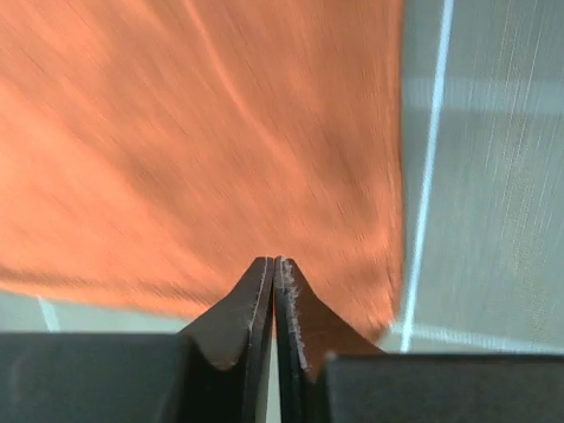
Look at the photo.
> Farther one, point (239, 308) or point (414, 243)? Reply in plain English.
Point (414, 243) is further.
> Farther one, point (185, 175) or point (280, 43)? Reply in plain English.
Point (185, 175) is further.
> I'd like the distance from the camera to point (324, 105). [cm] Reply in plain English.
18.2 cm, roughly.
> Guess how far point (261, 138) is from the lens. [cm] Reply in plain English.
Looks like 19.5 cm.
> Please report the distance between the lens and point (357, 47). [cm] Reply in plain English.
It's about 17.0 cm away.
